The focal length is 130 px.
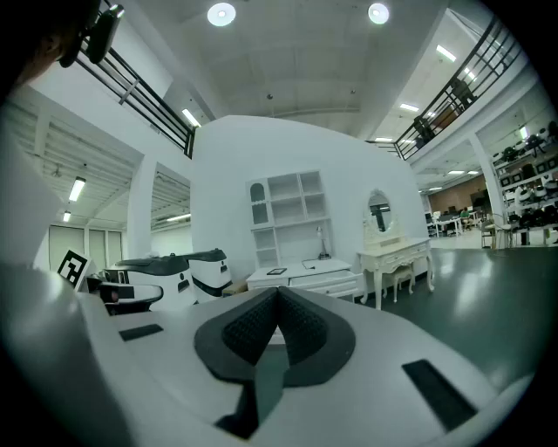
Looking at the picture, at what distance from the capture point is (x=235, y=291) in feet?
3.677

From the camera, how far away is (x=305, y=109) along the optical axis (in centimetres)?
391.3

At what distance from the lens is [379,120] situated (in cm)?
315.9

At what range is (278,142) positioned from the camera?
1.918 meters

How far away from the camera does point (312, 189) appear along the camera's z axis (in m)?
1.776

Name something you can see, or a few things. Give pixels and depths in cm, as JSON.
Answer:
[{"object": "desk", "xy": [306, 278], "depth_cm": 111.6}]

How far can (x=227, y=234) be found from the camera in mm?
1843

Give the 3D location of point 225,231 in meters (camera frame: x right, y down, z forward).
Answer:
(-0.786, 0.138, 1.850)

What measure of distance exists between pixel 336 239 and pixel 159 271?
5.509 ft

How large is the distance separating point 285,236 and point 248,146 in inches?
61.85

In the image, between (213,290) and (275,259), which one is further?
(275,259)

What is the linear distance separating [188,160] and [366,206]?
3.171 metres

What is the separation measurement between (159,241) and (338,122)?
8576 millimetres

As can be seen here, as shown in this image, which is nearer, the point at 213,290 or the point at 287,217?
the point at 213,290

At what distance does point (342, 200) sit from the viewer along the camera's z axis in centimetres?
173.1

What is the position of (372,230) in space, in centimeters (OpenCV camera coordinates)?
(131.5, 10.7, 161.4)

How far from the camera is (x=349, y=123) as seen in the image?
13.816 ft

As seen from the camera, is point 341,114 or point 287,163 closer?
point 287,163
